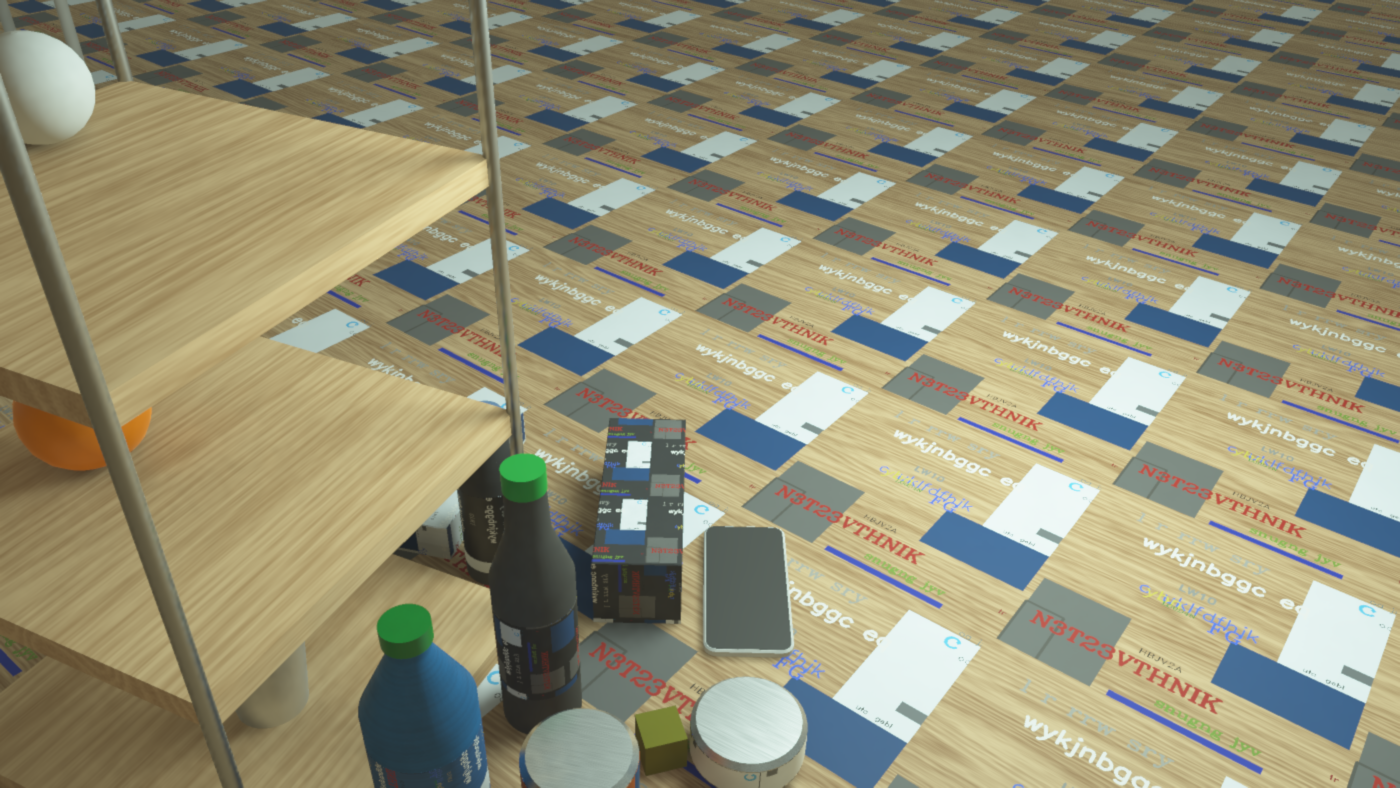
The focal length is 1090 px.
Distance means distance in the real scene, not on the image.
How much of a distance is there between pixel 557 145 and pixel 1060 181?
0.802 meters

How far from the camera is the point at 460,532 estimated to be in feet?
3.198

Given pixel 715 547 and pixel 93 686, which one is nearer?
pixel 93 686

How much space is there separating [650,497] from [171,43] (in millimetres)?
1765

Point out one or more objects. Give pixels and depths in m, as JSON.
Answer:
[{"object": "box", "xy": [640, 523], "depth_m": 0.908}]

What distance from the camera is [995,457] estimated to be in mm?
1107

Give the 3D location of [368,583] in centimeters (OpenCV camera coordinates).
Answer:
(-27.8, 15.9, 91.2)

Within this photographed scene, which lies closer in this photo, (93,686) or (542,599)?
(542,599)

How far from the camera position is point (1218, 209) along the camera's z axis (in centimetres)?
162.6

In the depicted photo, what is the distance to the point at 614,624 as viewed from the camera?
2.968 ft

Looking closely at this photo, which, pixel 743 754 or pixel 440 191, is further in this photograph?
pixel 743 754

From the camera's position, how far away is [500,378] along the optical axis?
3.947 feet

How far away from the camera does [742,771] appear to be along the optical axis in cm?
75.3

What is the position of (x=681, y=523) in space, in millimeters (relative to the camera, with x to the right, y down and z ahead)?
(-15, 108, 910)

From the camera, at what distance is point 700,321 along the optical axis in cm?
131.6

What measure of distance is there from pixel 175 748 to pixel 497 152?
482 millimetres

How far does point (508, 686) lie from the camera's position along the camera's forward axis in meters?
0.790

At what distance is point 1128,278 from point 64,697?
4.173ft
